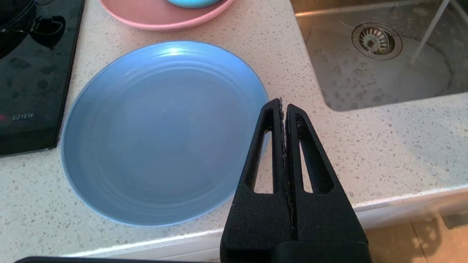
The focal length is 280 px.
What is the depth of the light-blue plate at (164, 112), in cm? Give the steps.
Actual size ≈ 20.3 cm
Opposite edges: (125, 223), (191, 41)
Apparent size = √((191 − 125)² + (223 − 41)²) = 194 px
Distance from the camera = focal length × actual size ÷ apparent size = 280 × 20.3 ÷ 194 = 29.3 cm
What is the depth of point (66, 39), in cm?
35.9
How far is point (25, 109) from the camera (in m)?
0.312
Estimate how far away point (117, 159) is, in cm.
28.2
